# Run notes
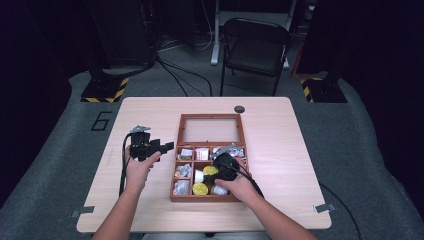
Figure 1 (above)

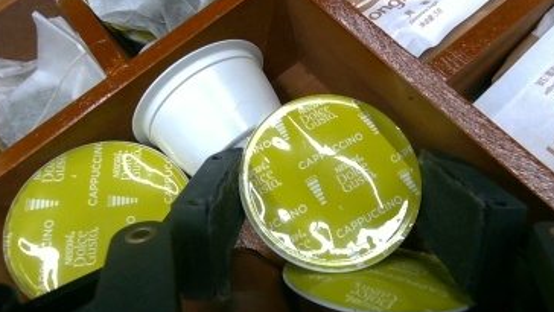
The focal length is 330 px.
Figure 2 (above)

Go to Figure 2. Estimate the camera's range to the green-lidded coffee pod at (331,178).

83 mm

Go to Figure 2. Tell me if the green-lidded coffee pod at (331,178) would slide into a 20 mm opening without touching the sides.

no

